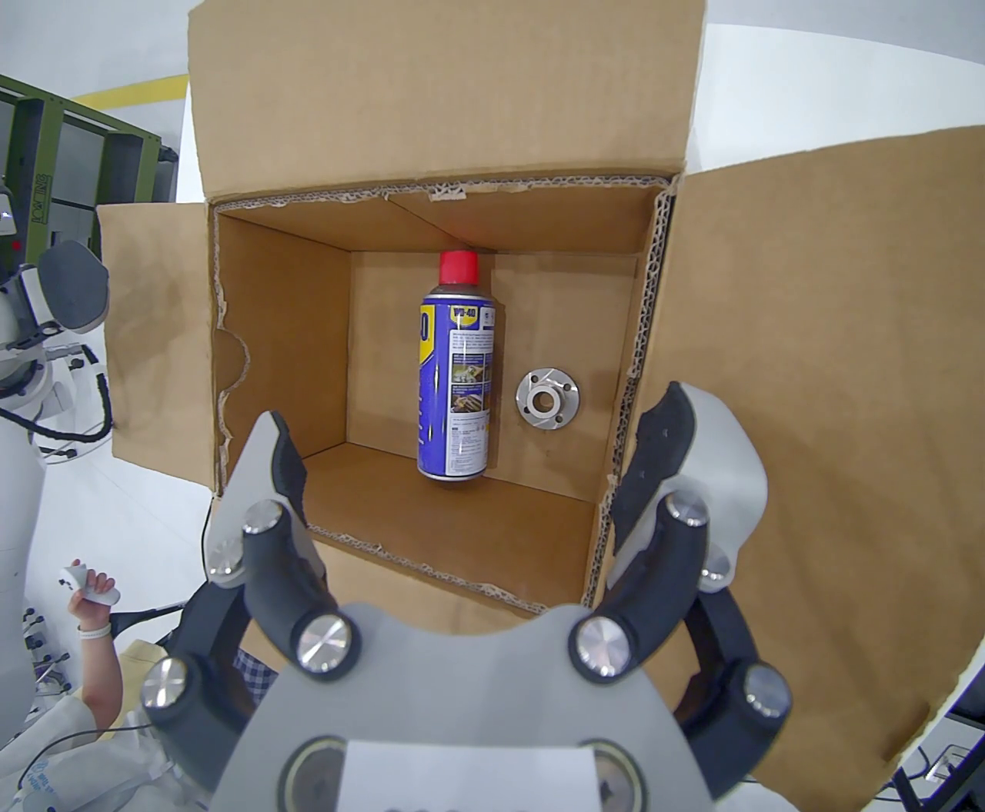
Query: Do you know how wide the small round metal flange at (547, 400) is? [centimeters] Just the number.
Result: 5.9
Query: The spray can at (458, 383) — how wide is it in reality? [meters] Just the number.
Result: 0.063
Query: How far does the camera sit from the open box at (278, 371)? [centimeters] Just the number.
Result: 33.4
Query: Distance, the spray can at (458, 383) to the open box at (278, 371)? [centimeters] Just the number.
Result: 16.7
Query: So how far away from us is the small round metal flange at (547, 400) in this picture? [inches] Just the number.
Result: 13.2
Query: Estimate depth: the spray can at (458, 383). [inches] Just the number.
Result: 12.0
